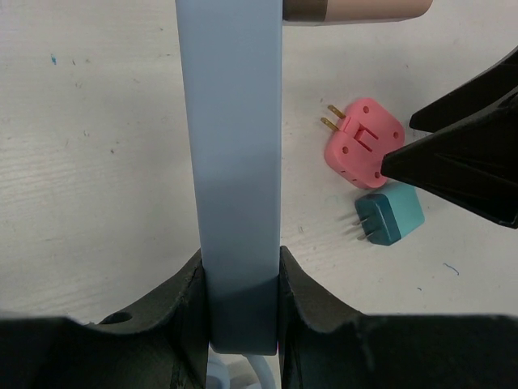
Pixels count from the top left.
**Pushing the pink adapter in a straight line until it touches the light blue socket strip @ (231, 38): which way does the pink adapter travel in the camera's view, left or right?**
left

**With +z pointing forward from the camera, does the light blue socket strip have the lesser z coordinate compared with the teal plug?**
yes

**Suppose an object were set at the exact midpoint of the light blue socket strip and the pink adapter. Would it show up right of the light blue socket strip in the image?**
yes

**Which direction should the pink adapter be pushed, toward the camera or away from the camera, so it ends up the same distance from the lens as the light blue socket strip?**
toward the camera

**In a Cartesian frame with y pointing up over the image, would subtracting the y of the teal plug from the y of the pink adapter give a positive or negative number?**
positive

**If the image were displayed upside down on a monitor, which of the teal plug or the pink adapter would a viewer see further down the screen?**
the pink adapter

